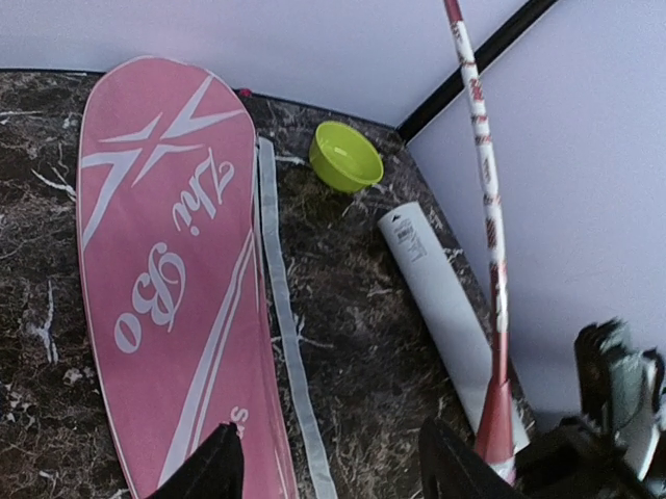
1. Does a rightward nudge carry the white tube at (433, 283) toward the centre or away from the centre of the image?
away from the centre
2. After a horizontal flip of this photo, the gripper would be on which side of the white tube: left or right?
right
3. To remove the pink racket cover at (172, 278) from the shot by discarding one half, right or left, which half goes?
left
